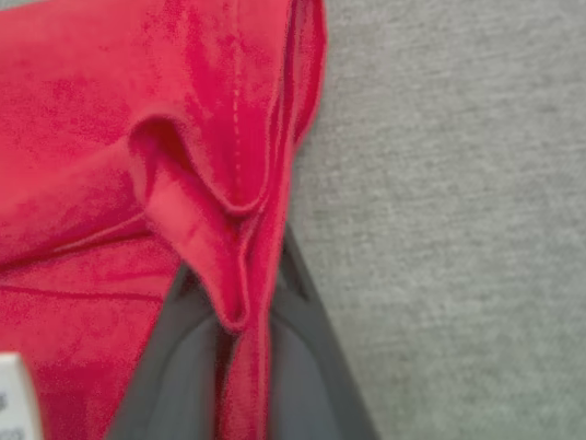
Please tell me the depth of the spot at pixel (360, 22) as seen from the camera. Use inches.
About 4.9 in.

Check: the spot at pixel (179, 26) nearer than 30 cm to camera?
Yes.

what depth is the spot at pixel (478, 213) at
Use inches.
About 4.0 in.

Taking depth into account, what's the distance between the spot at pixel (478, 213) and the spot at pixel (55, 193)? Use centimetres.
About 7.9 cm.

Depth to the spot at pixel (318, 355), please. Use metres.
About 0.070 m.

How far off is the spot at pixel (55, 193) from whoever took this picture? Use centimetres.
About 9.8 cm.

